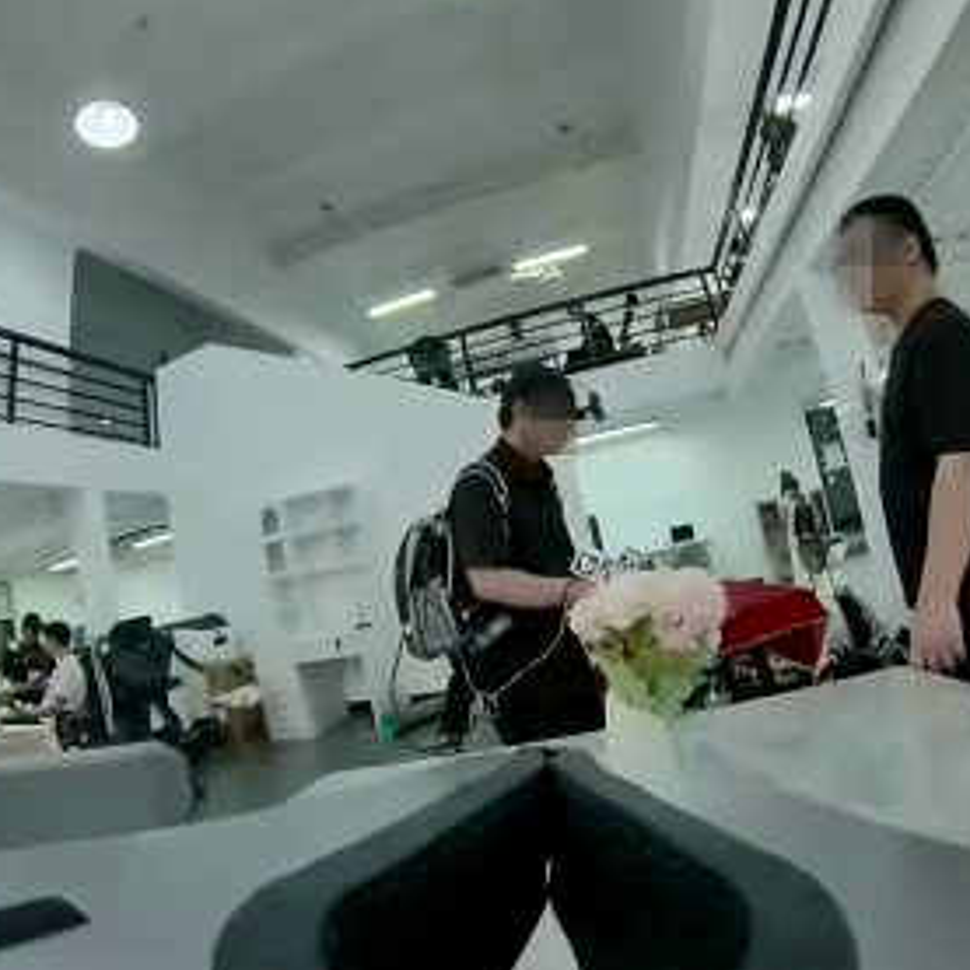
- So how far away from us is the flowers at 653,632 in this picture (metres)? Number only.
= 0.483
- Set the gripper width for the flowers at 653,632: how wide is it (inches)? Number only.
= 5.1
